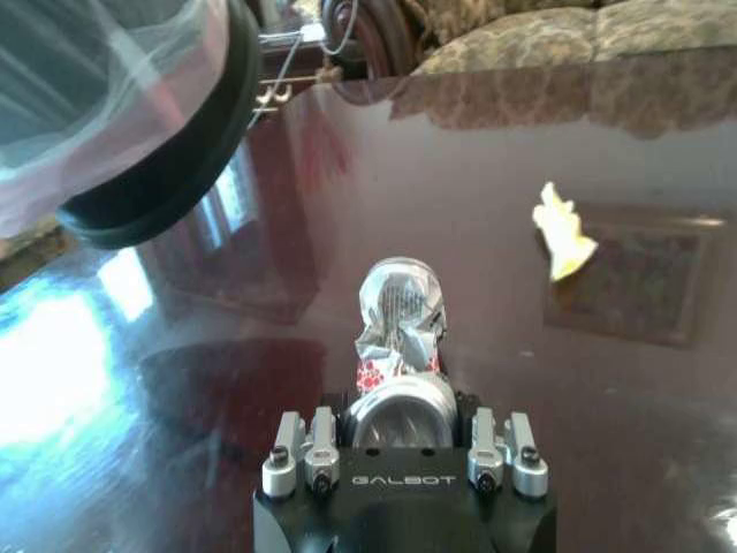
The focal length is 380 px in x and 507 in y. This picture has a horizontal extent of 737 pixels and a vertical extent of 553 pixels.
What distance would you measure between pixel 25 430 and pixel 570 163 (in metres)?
0.56

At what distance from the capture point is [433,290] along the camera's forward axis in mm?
228

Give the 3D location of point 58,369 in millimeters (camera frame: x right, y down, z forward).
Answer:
(-278, 58, 328)

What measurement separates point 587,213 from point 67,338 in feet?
1.68

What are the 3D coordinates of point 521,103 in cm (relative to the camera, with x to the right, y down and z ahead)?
(24.8, -22.4, 62.1)

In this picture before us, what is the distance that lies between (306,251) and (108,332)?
19.7 centimetres

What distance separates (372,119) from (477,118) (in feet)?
0.62

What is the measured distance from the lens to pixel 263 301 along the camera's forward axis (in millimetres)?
348

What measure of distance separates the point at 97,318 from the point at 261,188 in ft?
0.79

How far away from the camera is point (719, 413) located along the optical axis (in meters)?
0.20

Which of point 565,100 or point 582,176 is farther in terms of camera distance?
point 565,100

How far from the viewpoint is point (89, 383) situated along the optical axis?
1.013ft

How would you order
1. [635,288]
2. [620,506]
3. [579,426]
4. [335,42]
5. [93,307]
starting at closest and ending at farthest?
1. [620,506]
2. [579,426]
3. [635,288]
4. [93,307]
5. [335,42]

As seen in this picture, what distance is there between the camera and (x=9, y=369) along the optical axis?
33.9 cm

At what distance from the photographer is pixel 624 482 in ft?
0.62

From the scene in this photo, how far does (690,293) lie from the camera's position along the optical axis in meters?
0.27

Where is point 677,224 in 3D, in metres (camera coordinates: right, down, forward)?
(0.267, -0.038, 0.324)

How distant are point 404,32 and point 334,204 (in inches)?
37.45

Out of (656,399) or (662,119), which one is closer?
(656,399)

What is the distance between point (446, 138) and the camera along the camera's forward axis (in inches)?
22.03

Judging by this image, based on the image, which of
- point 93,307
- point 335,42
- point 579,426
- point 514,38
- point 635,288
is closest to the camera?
point 579,426

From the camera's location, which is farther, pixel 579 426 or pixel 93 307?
pixel 93 307

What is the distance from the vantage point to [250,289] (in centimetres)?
36.4
